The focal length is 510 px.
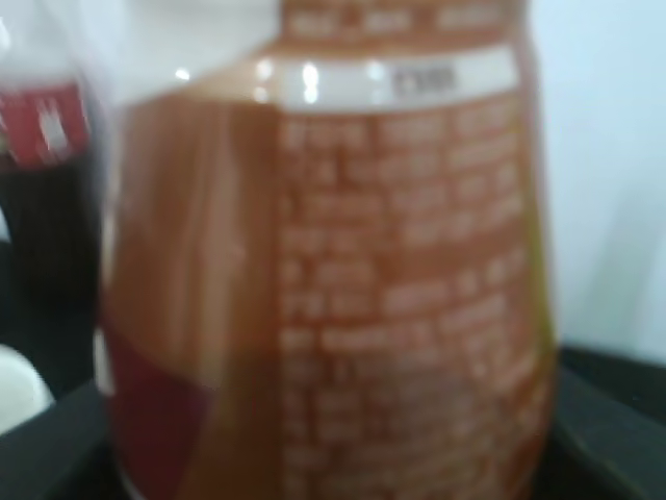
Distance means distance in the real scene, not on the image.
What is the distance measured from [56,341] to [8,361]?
0.274 ft

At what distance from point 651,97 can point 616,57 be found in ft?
0.094

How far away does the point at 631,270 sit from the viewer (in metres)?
0.314

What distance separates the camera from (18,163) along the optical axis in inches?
10.46

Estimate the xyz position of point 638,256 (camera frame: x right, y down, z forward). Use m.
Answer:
(0.182, 0.015, 0.309)

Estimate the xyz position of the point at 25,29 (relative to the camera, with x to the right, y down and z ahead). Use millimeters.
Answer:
(-162, -105, 268)

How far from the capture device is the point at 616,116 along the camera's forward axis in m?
0.257

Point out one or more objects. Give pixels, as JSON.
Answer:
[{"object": "bottle", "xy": [323, 282]}]

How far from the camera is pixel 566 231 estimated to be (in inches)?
12.04

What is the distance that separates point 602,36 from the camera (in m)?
0.241

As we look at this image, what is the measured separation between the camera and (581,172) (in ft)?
0.915

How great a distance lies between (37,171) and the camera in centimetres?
27.2

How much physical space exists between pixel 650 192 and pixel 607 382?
11.7 centimetres

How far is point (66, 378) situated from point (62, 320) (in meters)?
0.045

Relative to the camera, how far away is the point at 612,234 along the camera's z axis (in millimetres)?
303
